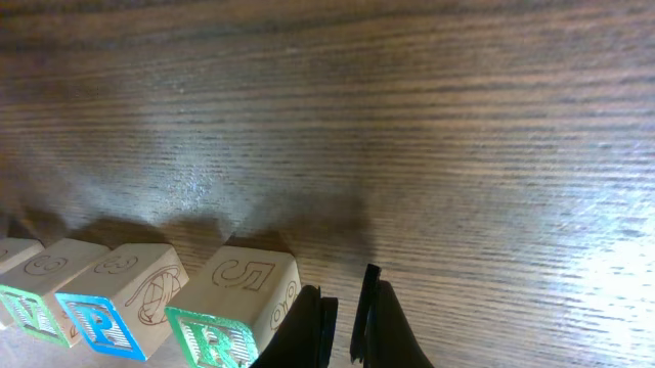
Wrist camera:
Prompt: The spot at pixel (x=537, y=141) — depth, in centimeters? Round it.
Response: 7 cm.

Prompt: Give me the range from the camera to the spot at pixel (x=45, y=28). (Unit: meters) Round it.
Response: 0.11 m.

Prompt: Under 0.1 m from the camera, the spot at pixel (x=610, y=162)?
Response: Yes.

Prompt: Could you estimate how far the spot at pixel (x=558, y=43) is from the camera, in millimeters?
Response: 66 mm.

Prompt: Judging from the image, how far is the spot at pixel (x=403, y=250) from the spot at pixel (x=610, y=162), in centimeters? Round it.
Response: 5 cm.

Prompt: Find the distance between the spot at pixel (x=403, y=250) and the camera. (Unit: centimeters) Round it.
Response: 10 cm.

